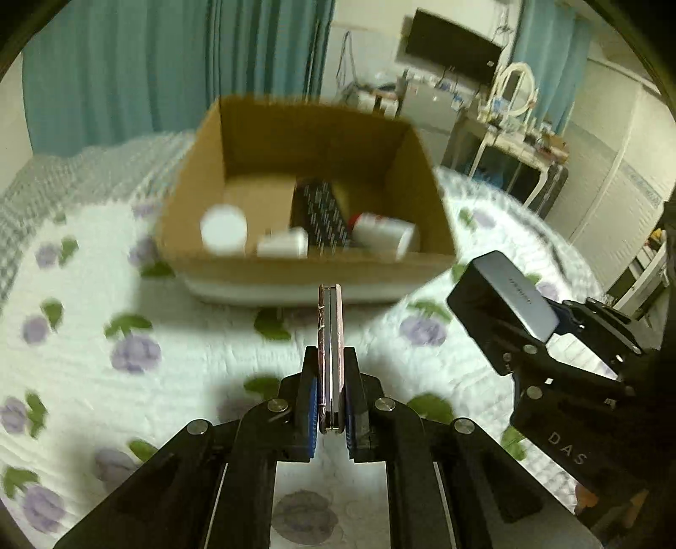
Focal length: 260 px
1. I want to know how far pixel (434,148) is from the camera. Measure in cm. Answer in JSON.
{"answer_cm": 151}
2. What distance separates pixel (166,321) from the camera (cm)? Answer in JSON.
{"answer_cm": 20}
3. Tell me the distance between the camera and pixel (303,428). Measure in cm. Answer in JSON.
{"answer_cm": 7}
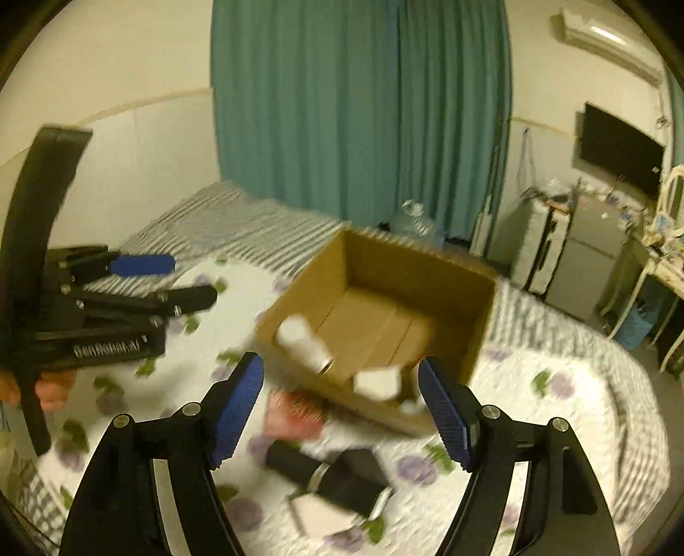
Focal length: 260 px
4. I want to know how far pixel (497,199) is from the camera. Measure in cm. Answer in JSON.
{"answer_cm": 170}
5. What distance separates pixel (418,179) from the camera (cm)? Answer in JSON.
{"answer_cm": 209}
6. Tell me the distance between the camera and pixel (394,187). Measure in cm. Answer in JSON.
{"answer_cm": 224}
